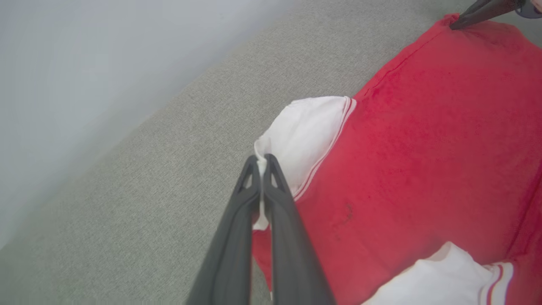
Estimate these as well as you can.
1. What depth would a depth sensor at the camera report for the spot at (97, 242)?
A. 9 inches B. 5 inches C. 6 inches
A
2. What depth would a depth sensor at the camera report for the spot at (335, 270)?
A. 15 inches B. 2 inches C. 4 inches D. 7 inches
D
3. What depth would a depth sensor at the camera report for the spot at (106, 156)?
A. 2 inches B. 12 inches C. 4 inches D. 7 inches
B
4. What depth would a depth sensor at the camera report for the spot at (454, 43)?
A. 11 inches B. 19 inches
A
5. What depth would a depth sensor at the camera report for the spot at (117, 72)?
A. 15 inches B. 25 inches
A
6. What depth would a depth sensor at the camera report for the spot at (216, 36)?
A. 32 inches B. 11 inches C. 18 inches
C
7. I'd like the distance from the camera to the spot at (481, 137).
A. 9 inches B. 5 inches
A
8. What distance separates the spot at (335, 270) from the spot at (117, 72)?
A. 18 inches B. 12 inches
A
